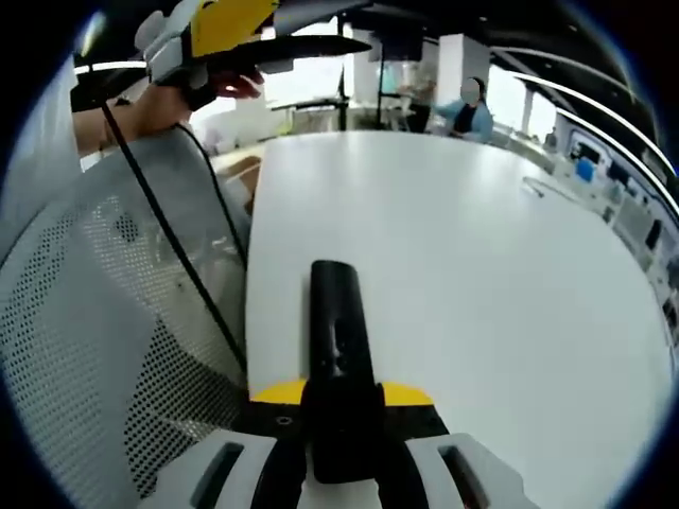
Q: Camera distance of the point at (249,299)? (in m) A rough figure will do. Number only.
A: 0.17
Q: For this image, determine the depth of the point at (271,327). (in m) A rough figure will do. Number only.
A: 0.15
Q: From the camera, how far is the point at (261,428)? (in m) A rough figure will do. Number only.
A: 0.06
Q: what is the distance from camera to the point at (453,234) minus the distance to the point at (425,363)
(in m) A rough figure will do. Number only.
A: 0.10
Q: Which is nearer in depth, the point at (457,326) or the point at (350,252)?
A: point at (457,326)
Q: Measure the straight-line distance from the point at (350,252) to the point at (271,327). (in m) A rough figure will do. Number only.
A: 0.10
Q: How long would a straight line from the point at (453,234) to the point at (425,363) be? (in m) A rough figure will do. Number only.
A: 0.16
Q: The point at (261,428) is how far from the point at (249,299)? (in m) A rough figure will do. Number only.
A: 0.12
